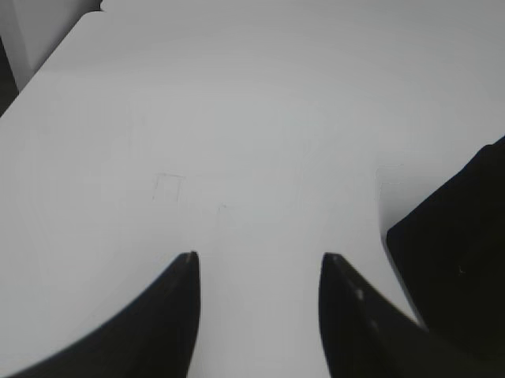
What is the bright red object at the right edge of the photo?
It's black, not red.

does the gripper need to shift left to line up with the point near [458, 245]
No

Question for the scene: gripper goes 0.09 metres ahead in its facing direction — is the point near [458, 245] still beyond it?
Yes

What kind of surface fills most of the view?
A plain, pale, flat surface

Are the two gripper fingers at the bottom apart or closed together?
The two gripper fingers are apart, with a gap between them.

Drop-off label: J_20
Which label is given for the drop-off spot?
The drop-off label is J_20.

